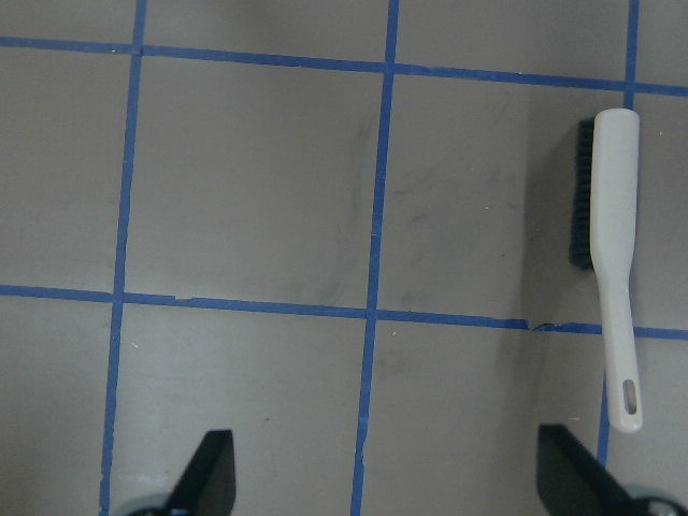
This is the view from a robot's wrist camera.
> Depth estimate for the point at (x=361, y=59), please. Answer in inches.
19.0
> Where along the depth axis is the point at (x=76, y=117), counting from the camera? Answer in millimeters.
477
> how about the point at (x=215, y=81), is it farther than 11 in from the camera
Yes.
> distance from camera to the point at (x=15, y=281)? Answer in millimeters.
477
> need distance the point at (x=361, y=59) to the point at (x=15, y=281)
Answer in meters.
0.397
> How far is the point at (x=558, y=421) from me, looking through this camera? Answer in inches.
19.3
